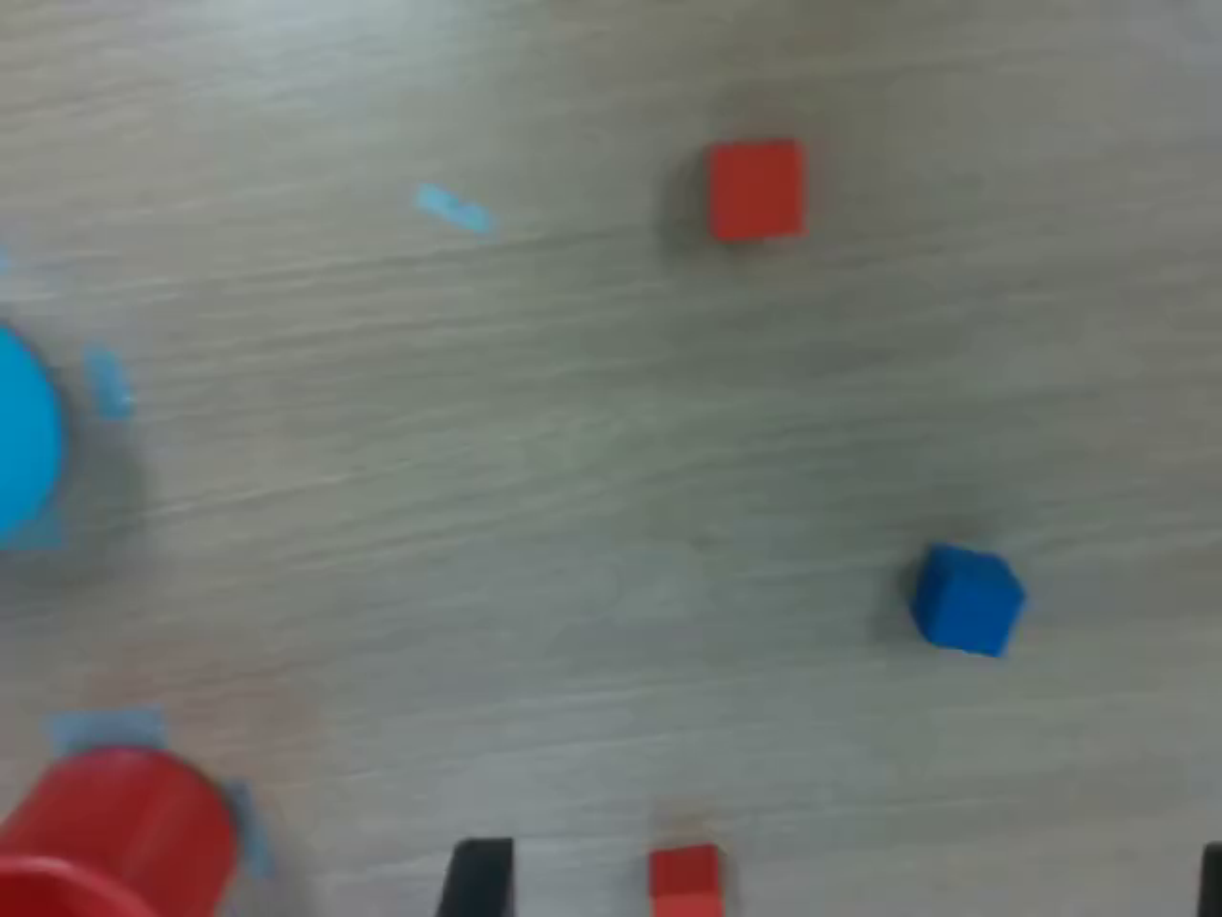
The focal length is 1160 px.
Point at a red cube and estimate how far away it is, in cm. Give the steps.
Location: (757, 176)
Endpoints: (758, 142), (758, 239)
Span in pixels = 239 − 142 = 97 px
Physical span ≈ 2.7 cm
Depth = focal length × physical span / span in pixels = 1160 × 2.7 / 97 = 32.3 cm
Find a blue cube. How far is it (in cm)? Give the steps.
Location: (969, 597)
Endpoints: (916, 589), (1021, 612)
Span in pixels = √((1021 − 916)² + (612 − 589)²) = 107 px
Physical span ≈ 3.4 cm
Depth = focal length × physical span / span in pixels = 1160 × 3.4 / 107 = 36.9 cm
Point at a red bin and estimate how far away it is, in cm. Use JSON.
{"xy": [125, 831], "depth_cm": 38.5}
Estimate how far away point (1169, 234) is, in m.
0.36
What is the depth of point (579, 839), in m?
0.44
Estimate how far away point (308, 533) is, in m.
0.40
